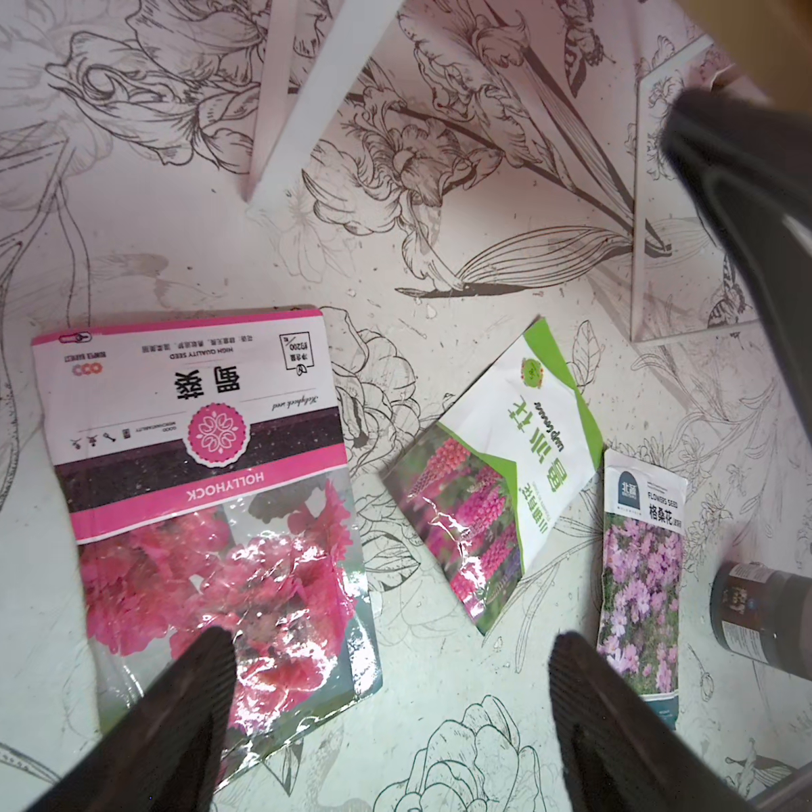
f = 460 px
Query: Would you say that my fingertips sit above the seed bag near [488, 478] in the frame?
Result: No.
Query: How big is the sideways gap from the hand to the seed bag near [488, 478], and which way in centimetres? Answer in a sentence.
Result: I need to move sideways to line up with the seed bag near [488, 478], and the move is 5.2 centimetres to the right.
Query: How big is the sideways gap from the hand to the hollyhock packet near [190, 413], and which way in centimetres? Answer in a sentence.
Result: To be in line with the hollyhock packet near [190, 413], the fingertips should slide 8.1 centimetres to the left.
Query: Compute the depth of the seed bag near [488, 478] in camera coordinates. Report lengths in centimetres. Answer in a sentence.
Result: The seed bag near [488, 478] sits 25.8 centimetres from the camera.
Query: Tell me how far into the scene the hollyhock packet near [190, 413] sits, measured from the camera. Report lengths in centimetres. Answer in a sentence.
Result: The estimated depth of the hollyhock packet near [190, 413] from the camera is 18.0 centimetres.
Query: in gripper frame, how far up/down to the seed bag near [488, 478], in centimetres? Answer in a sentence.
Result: The gripper's vertical error to the seed bag near [488, 478], expressed in its own frame, is 6.6 centimetres down.
